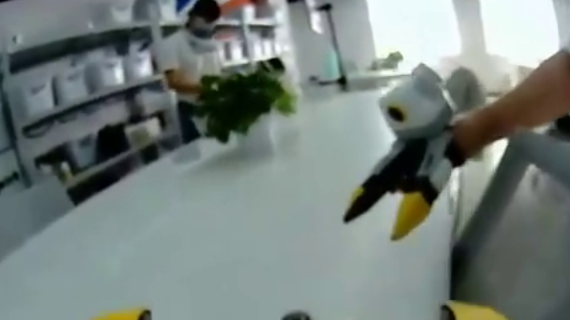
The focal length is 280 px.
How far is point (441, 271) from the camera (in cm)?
31.7
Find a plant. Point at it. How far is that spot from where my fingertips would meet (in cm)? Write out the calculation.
Where the fingertips would meet: at (298, 312), depth ≈ 11.6 cm
Plant: at (231, 102), depth ≈ 86.2 cm
Ahead = object depth - fingertip depth = 86.2 - 11.6 = 74.6 cm
Right of the fingertips ≈ -18.8 cm
Down from the fingertips ≈ -30.3 cm
Straight-line distance = √(ahead² + right² + down²) = √(74.6² + (-18.8)² + (-30.3)²) = 82.7 cm
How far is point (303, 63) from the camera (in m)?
5.188
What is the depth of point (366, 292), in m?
0.320
